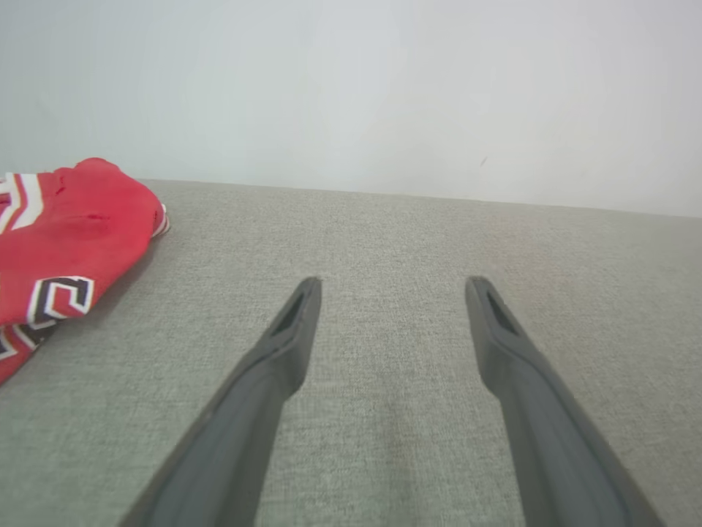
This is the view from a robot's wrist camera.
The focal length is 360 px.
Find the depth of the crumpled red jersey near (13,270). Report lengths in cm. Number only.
17.7
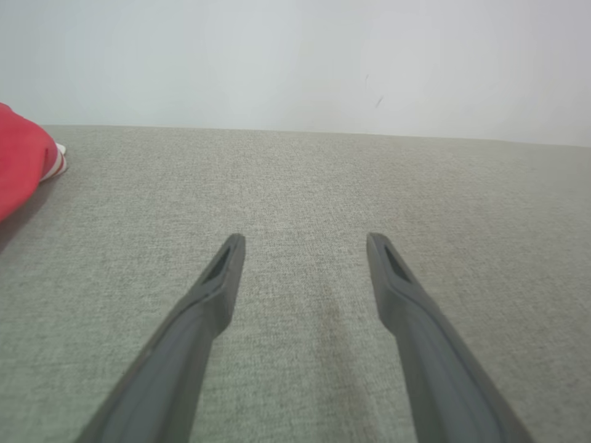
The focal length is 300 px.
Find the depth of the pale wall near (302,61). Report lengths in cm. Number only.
43.6
